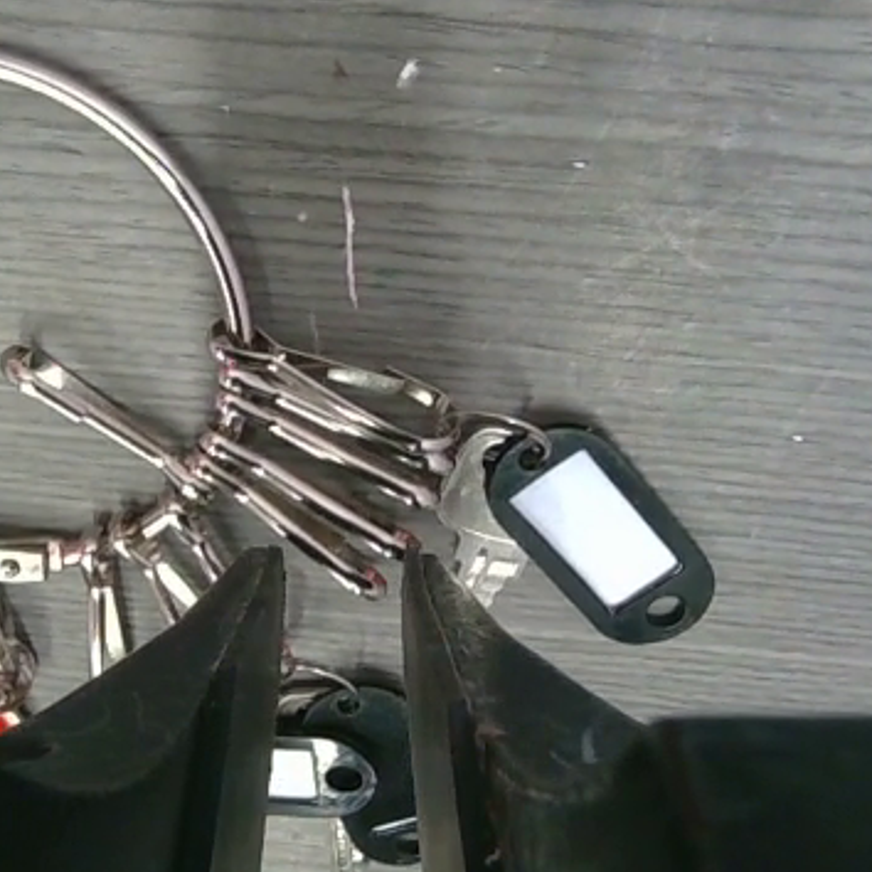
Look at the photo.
Question: Please tell me the depth of the small key at (491, 557) as seen from the camera. Measure in inches. Just the number.
Answer: 6

Question: Please tell me the depth of the blue-tagged key at (577, 506) as seen from the camera. Measure in inches. Just the number.
Answer: 6

Question: Could a parallel gripper set to 1.5 in close around the blue-tagged key at (577, 506)?
Answer: yes

